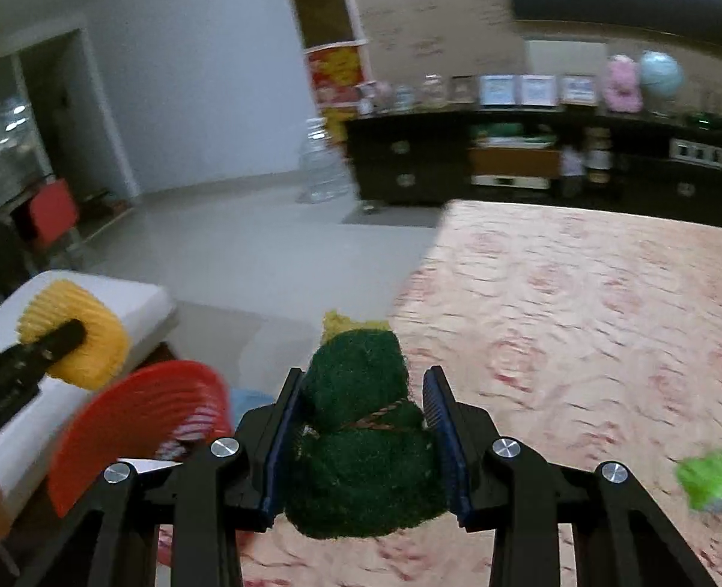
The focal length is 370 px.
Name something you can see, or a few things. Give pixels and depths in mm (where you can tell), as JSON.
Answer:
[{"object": "rose-patterned table", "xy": [609, 326], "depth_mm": 335}, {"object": "green wrapper", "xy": [712, 479]}, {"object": "dark green scrubby wad", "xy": [363, 452], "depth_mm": 88}]

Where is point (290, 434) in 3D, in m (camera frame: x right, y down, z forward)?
(-0.018, 0.036, 0.089)

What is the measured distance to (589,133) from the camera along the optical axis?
113.7 cm

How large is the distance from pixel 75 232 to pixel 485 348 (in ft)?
10.20

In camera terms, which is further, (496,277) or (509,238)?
(509,238)

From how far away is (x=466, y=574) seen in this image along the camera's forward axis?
0.19 meters

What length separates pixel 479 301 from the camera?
418 millimetres

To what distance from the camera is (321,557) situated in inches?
8.69

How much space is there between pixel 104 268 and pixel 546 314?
253.0 cm

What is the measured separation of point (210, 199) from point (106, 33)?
2.04 m

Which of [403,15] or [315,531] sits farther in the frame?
[403,15]

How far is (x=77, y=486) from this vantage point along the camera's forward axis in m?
0.24

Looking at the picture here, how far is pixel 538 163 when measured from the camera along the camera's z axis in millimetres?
1214

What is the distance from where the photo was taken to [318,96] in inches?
71.22

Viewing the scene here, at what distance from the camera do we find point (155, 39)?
6.499ft

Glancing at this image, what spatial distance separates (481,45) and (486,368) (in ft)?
5.26

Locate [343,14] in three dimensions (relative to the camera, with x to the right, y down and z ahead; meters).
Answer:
(-0.094, -1.384, 1.464)

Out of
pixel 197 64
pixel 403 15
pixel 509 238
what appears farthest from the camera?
pixel 197 64
